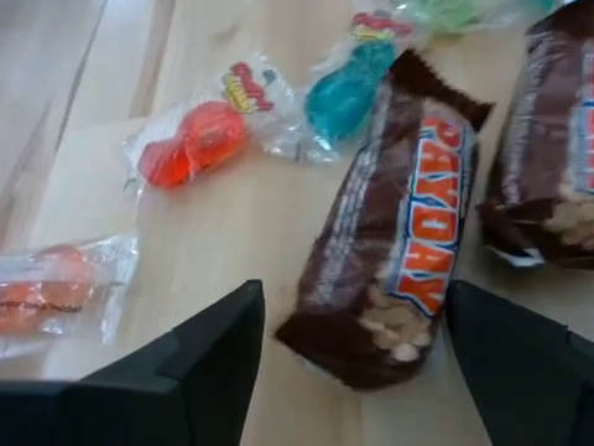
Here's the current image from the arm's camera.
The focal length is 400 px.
The camera sees the PayDay bar @ column 397, row 242 at a depth of 102 mm.
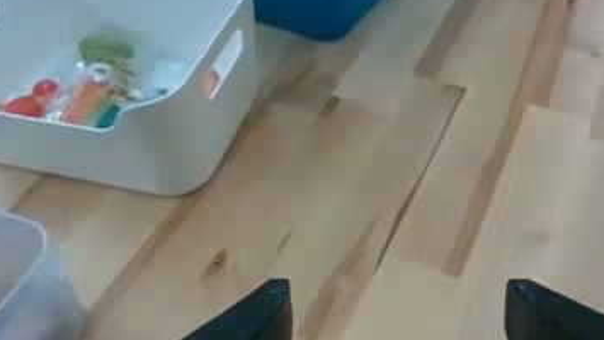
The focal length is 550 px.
The camera sees pixel column 109, row 68 at a depth of 412 mm.
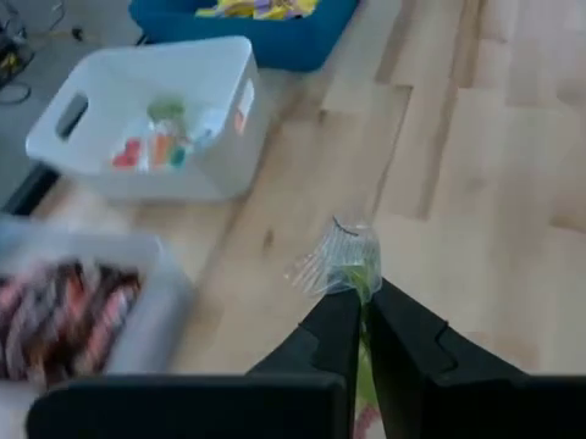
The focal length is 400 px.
The camera sees pixel column 554, row 96 at a depth of 339 mm.
